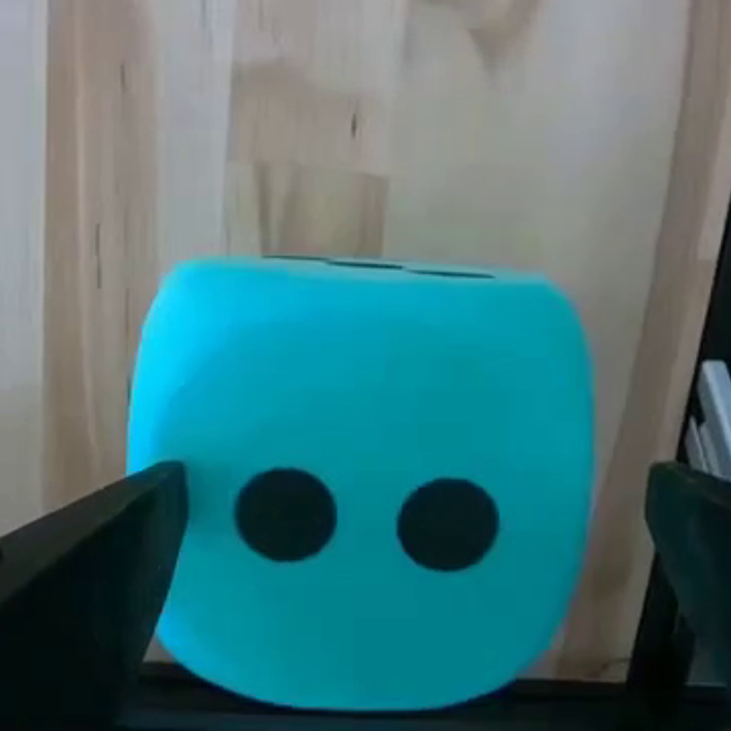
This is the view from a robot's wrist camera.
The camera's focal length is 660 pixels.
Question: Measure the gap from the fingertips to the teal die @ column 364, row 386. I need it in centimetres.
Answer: The teal die @ column 364, row 386 is 2.1 cm away.

